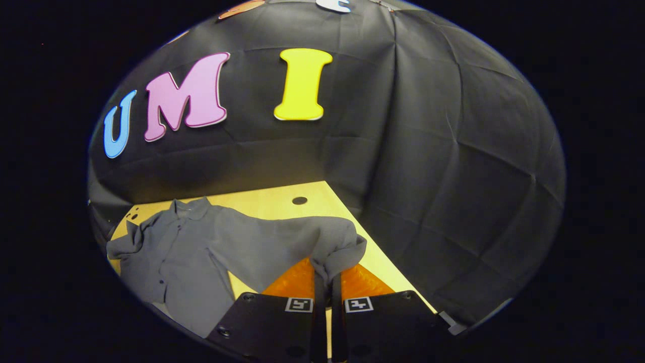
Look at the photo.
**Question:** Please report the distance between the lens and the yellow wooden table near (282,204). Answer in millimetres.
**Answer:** It's 533mm away.

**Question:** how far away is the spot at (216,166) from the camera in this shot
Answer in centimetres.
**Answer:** It's roughly 49.5cm from the lens.

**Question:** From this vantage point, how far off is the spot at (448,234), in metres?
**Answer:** Estimated at 0.419m.

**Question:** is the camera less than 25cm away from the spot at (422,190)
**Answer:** No.

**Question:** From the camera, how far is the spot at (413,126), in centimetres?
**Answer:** 45.6cm.

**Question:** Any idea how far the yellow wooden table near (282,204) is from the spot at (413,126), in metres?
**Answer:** Roughly 0.541m.

